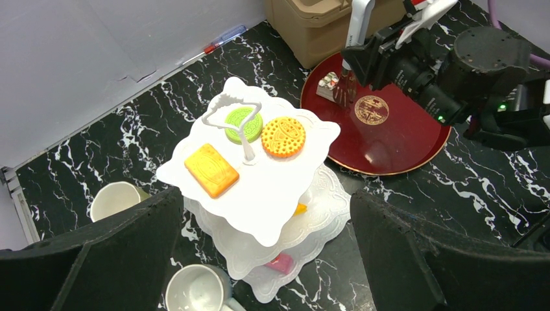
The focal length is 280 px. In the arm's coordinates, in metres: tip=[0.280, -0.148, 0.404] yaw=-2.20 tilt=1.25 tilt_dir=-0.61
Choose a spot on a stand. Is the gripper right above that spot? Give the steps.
Stand: pixel (286, 175)
Going straight down, the gripper lands at: (274, 225)
Offset right in the image ≈ 0.012 m
Offset up in the image ≈ 0.050 m
Image right, in the arm's axes = (cos(yaw), sin(yaw)) = (cos(-2.20), sin(-2.20)) = (-0.589, -0.808)
Image up, in the arm's axes = (-sin(yaw), cos(yaw)) = (0.808, -0.589)
Move = offset right * image right + offset up * image up = 0.012 * (-0.589, -0.808) + 0.050 * (0.808, -0.589) = (0.033, -0.039) m
New position = tip + move = (0.280, -0.148) + (0.033, -0.039) = (0.313, -0.187) m
Length of the move = sqrt(0.033^2 + (-0.039)^2) = 0.051 m
Lined up (within 0.02 m)? 0.051 >= 0.02, so no
